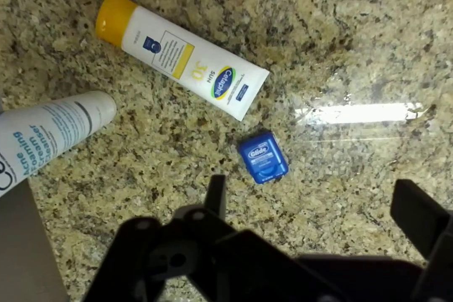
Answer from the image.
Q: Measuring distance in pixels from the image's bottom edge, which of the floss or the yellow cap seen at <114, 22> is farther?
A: the yellow cap
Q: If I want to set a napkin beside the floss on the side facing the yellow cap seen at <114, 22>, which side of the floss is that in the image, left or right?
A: left
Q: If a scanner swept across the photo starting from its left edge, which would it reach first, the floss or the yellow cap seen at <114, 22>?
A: the yellow cap
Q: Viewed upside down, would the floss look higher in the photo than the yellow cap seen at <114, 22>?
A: yes
